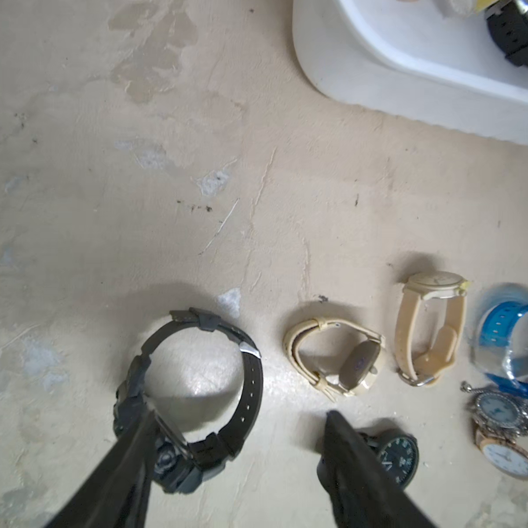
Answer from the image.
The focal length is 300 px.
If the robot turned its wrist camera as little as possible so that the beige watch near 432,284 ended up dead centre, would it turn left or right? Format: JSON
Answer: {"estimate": "right"}
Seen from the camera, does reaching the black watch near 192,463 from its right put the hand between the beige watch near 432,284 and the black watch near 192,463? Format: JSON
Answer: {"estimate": "yes"}
